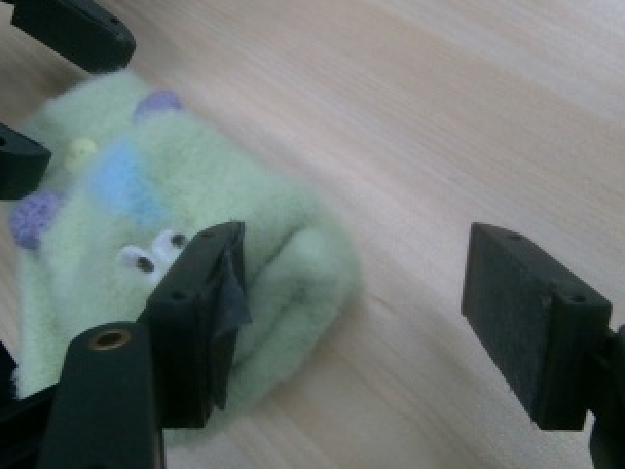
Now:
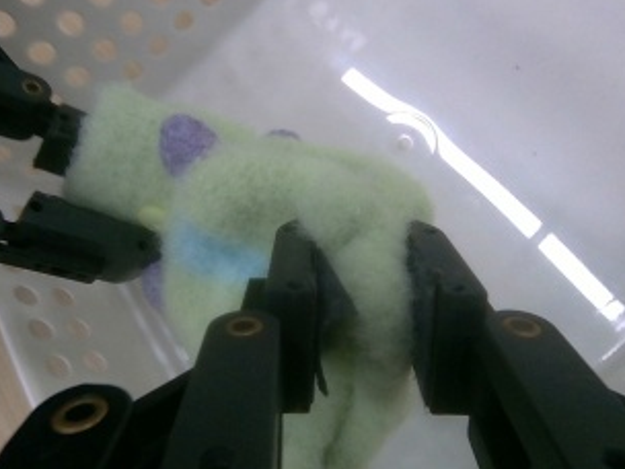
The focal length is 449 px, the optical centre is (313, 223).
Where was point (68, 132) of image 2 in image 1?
moved
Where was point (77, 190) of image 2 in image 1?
moved
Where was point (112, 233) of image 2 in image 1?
moved
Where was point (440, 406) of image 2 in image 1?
on the gripper
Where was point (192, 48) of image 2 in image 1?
out of view
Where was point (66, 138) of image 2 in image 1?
moved
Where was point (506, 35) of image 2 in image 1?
out of view
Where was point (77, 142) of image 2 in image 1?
moved
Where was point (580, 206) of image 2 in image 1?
out of view
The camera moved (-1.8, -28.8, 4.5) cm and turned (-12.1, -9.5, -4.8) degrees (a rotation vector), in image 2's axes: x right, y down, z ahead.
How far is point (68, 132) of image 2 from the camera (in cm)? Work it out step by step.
Match in image 1: it moved, so can't triangulate
Depth by eye ~ 10.4 cm
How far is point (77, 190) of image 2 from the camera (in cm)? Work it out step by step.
Match in image 1: it moved, so can't triangulate
Depth by eye ~ 10.3 cm
